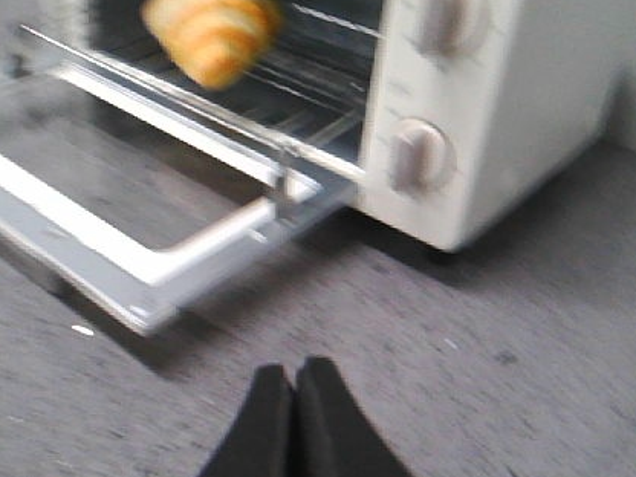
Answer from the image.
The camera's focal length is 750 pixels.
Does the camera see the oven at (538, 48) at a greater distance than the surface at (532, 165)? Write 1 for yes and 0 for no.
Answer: 0
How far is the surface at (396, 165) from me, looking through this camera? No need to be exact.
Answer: 0.39 metres.
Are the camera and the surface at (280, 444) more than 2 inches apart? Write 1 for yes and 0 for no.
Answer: 1
